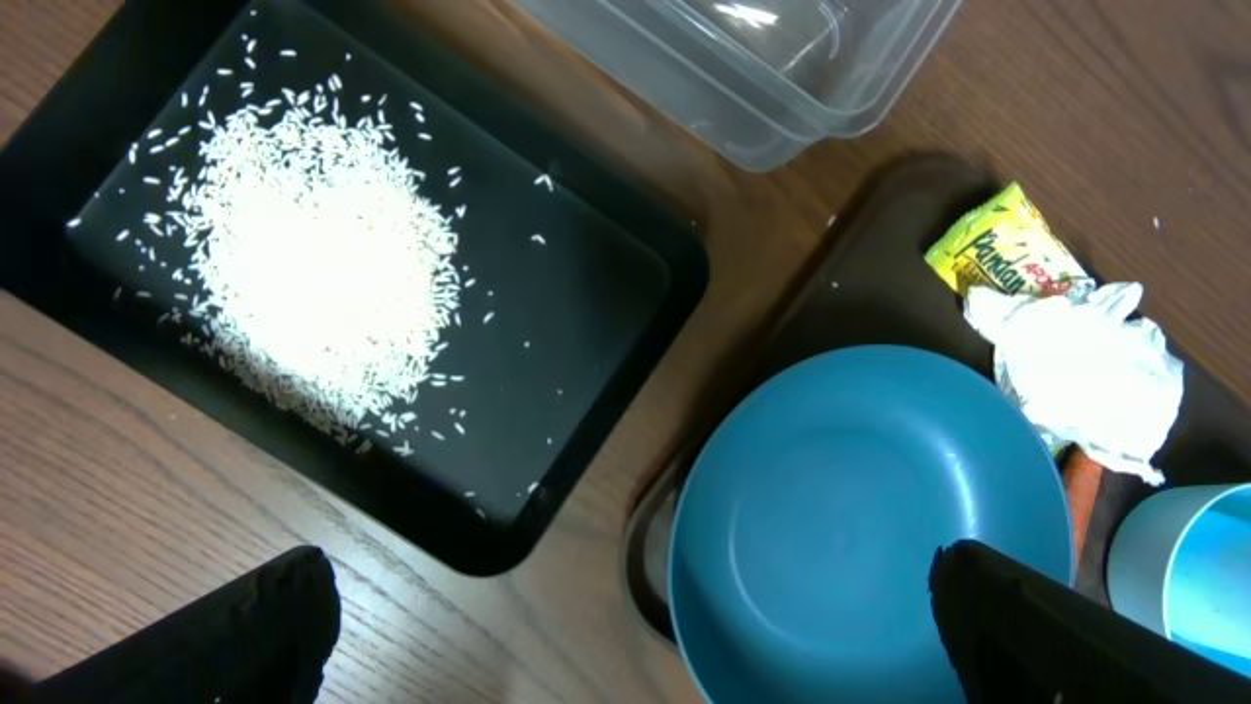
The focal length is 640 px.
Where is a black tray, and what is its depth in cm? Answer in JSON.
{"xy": [593, 294], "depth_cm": 32.5}
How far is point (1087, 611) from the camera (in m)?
0.07
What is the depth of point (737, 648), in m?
0.32
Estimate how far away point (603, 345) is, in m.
0.33
